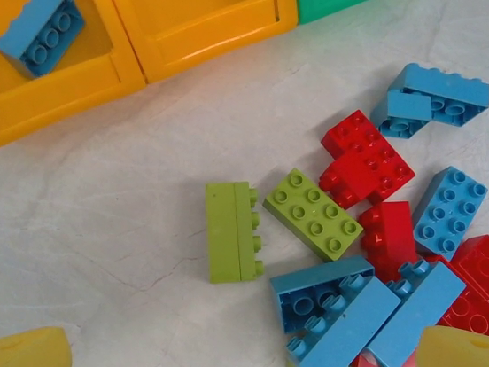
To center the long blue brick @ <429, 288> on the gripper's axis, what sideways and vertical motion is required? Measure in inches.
right: 4.0 inches, down: 1.8 inches

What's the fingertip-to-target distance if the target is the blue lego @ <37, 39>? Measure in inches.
10.5 inches

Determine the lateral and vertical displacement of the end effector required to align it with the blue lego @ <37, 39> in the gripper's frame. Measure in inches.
left: 5.8 inches, up: 3.0 inches

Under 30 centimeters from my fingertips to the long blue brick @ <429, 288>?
yep

